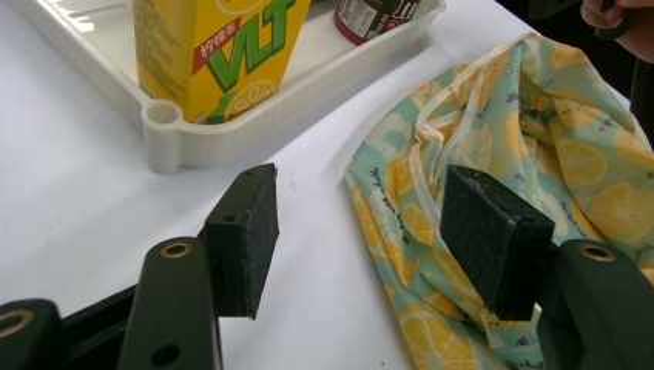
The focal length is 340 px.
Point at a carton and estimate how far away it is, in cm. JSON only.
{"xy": [215, 43], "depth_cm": 13.5}
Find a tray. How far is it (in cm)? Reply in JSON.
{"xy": [102, 57], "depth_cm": 14.9}
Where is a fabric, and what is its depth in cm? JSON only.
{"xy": [562, 142], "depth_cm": 29.0}
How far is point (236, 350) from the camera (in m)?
0.14
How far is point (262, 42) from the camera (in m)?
0.16
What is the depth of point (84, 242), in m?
0.14
